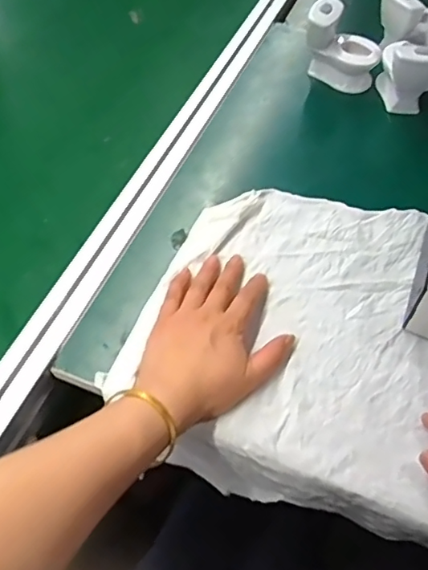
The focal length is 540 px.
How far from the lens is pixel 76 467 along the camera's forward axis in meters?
0.382

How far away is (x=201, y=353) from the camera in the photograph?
0.467m

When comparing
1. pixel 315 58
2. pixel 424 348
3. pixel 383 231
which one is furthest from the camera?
pixel 315 58

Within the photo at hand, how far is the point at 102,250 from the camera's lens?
0.571 meters

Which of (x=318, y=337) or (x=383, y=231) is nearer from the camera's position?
(x=318, y=337)

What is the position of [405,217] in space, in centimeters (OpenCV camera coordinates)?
(21.4, -7.4, 57.9)

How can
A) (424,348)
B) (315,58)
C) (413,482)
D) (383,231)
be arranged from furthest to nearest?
(315,58)
(383,231)
(424,348)
(413,482)

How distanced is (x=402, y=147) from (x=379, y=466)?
423 mm

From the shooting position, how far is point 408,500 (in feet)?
1.463

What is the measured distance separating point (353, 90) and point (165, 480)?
20.57 inches

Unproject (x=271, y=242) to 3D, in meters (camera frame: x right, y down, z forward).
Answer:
(0.062, -0.046, 0.571)

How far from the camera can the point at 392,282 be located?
54.0cm

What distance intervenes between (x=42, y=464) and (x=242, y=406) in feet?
0.553

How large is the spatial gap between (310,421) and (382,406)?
6.6cm

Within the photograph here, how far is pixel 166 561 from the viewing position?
0.524 m

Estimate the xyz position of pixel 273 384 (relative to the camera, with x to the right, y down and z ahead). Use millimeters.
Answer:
(54, 86, 489)

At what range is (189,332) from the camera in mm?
475

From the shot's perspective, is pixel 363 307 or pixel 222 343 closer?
pixel 222 343

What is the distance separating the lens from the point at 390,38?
71.8 centimetres

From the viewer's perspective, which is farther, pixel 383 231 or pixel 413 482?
pixel 383 231

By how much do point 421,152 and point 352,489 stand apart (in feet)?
1.464

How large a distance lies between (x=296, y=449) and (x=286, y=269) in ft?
0.568

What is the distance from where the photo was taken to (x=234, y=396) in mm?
470
